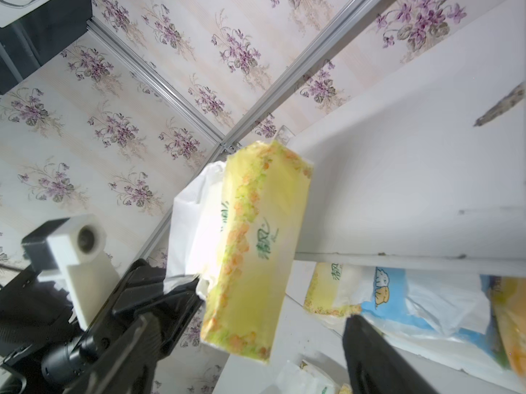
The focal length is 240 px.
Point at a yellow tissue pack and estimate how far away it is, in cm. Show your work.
Location: (266, 172)
Edges: (219, 242), (293, 255)
Span in pixels = sqrt((293 - 219)^2 + (255 - 242)^2) = 75 px
Actual span: about 5.0 cm
Distance = focal length * actual span / span in pixels = 240 * 5.0 / 75 = 16.0 cm
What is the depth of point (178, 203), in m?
0.211
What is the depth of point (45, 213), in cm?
66.9
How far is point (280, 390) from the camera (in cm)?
47.9
